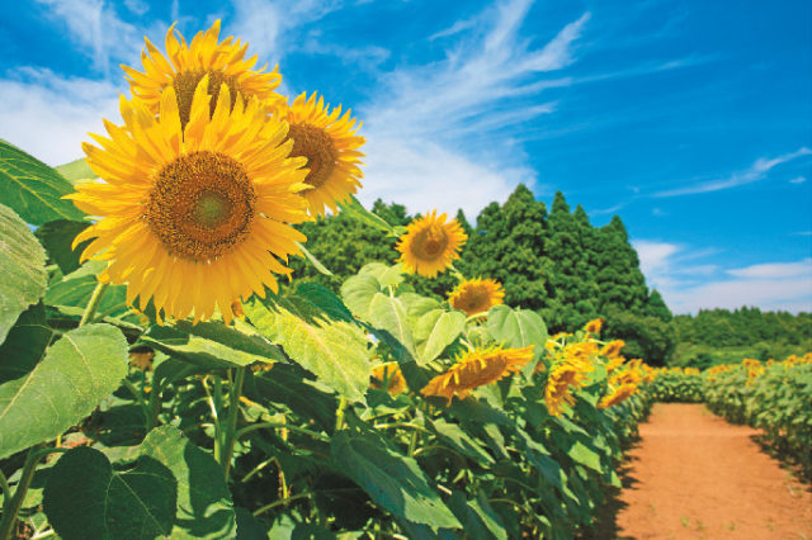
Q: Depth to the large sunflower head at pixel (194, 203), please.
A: 61 cm
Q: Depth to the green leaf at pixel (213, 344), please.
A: 56 cm
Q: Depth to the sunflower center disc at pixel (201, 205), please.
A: 61 cm
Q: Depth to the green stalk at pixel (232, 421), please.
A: 76 cm
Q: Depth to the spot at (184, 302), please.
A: 60 cm
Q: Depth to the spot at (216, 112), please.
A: 58 cm
